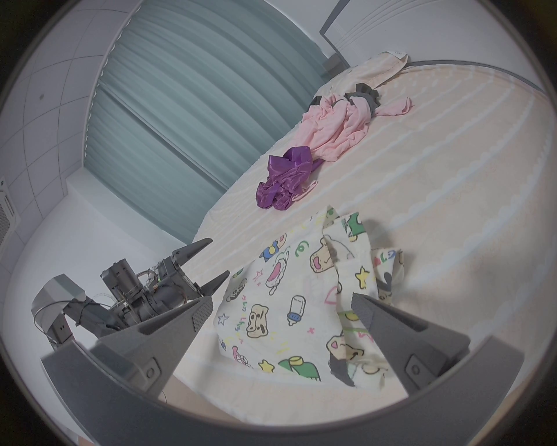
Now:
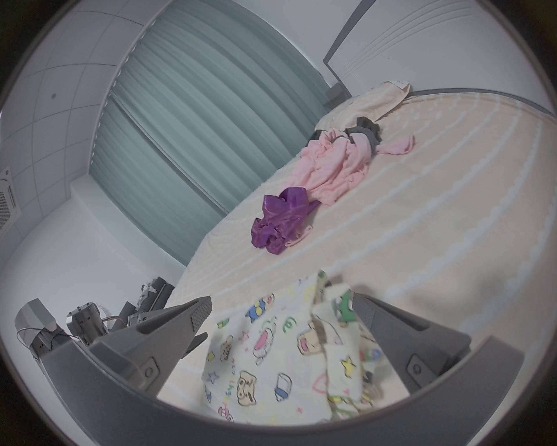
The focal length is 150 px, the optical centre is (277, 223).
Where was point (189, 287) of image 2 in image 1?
[196, 260]
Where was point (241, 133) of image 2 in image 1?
[238, 106]
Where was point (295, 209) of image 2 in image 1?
[300, 165]
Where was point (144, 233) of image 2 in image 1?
[146, 218]
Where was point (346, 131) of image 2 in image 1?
[346, 95]
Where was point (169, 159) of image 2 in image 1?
[166, 140]
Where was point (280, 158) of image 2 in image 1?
[279, 131]
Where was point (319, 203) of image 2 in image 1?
[323, 161]
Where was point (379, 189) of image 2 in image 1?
[379, 143]
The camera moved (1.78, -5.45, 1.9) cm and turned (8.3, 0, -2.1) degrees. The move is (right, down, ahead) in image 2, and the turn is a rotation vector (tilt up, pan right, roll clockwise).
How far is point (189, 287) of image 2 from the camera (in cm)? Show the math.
In image 1: (196, 260)
Lens distortion: too large to triangulate
Estimated depth ≈ 73.5 cm
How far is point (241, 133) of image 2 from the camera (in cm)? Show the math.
In image 1: (238, 106)
Lens distortion: too large to triangulate
Estimated depth ≈ 130.7 cm
